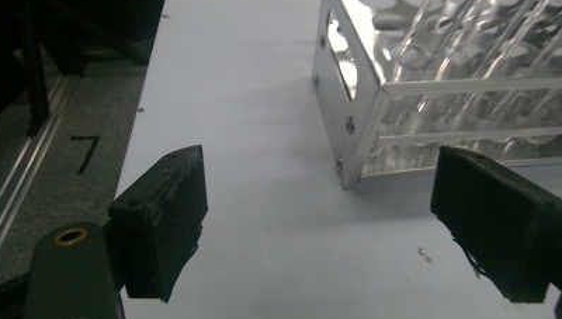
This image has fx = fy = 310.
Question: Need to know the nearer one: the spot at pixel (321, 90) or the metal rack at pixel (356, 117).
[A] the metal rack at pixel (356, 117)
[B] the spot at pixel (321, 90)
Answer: [A]

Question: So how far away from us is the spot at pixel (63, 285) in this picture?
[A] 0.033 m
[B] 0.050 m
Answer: [B]

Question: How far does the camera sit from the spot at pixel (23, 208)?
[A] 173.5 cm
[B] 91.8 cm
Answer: [B]

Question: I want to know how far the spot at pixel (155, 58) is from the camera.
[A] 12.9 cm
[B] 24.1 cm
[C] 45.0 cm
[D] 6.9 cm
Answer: [B]

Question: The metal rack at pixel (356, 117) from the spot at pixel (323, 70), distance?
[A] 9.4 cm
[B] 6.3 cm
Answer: [B]

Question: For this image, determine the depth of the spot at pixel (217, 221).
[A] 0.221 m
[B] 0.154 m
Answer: [B]

